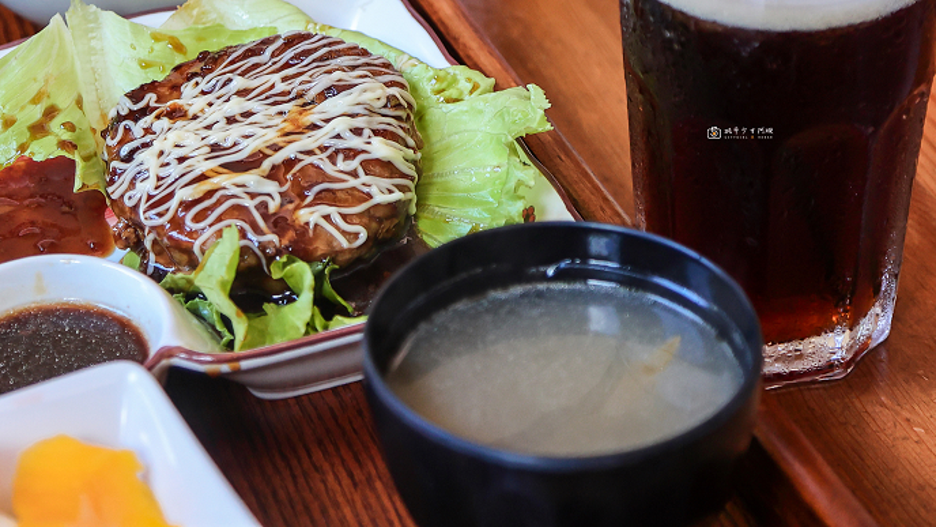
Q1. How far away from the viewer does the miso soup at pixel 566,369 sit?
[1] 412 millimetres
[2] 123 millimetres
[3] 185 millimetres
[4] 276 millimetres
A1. 1

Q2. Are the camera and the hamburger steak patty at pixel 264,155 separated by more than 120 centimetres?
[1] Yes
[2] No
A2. 2

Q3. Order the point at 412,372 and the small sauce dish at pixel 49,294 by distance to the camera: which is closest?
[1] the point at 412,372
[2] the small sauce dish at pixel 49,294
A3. 1

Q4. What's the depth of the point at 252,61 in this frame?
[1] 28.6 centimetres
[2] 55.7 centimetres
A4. 2

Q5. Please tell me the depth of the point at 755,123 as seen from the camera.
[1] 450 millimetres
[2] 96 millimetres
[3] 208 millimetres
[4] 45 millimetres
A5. 1

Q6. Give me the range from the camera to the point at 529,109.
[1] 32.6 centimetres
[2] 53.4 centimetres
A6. 2

